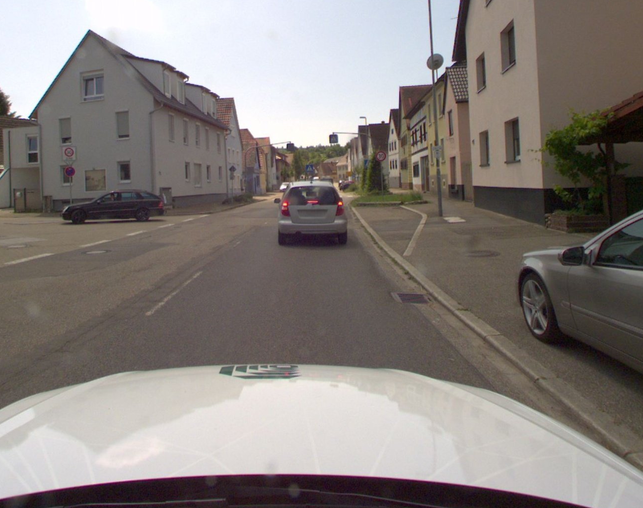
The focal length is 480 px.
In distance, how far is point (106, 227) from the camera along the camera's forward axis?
17456 mm

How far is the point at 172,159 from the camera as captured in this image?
29548 millimetres

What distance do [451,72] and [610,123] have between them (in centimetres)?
1695

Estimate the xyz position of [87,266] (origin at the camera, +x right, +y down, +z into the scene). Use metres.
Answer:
(-4.50, 0.26, 8.80)

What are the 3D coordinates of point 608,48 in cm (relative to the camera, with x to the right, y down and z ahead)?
(694, -501, 1236)

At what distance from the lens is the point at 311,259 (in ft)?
32.6

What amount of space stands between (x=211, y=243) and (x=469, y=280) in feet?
22.7

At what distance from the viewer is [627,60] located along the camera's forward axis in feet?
40.6

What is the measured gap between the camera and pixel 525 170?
1425 cm

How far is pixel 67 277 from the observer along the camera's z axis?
7724 mm

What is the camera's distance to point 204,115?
119 ft

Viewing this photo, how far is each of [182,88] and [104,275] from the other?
90.9ft

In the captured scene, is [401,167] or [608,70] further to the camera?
[401,167]

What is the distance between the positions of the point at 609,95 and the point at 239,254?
982 centimetres

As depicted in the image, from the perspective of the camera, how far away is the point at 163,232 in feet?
50.7

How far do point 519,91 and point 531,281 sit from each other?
10935mm

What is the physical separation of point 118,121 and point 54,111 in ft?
16.0

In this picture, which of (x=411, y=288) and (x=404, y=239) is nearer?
(x=411, y=288)

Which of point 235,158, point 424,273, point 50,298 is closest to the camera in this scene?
point 50,298

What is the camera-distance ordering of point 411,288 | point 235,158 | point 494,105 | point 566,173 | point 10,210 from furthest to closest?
point 235,158, point 10,210, point 494,105, point 566,173, point 411,288

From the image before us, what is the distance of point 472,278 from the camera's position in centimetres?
769

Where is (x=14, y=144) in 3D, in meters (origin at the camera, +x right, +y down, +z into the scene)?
(-25.21, -8.63, 35.51)

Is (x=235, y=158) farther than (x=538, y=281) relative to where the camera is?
Yes
